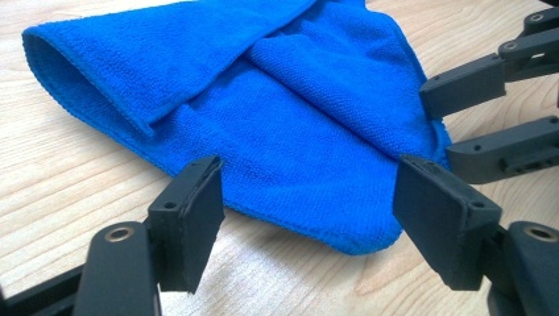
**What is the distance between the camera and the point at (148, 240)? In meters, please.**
0.066 m

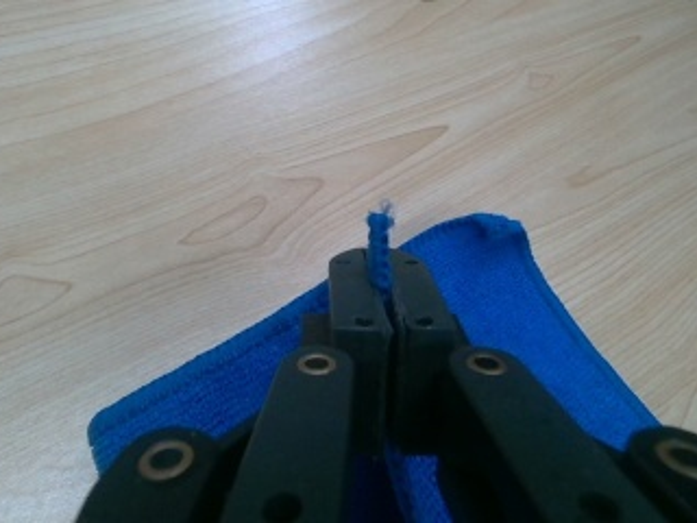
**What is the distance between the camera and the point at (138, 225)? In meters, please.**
0.164 m

